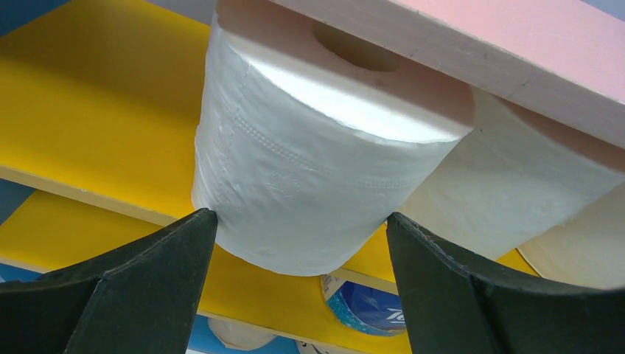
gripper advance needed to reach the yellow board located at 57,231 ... 5.0 centimeters
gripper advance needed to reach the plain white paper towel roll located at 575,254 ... 1.2 centimeters
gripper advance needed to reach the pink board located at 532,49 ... 0.9 centimeters
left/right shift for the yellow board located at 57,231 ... 20.8 centimeters left
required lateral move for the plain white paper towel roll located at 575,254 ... right
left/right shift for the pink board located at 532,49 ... 7.1 centimeters right
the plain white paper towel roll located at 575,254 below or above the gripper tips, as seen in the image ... below
